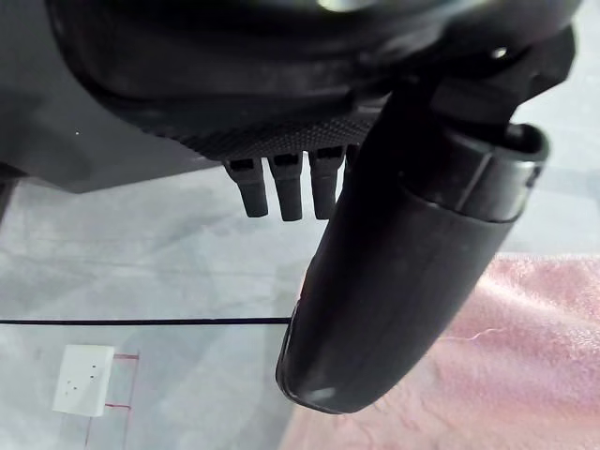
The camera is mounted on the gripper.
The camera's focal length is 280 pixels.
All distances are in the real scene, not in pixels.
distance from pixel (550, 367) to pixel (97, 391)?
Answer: 519 mm
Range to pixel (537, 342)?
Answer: 219 mm
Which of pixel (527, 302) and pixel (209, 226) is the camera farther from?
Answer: Pixel (209, 226)
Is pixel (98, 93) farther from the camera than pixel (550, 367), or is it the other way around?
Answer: Pixel (550, 367)
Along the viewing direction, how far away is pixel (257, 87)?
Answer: 49 mm
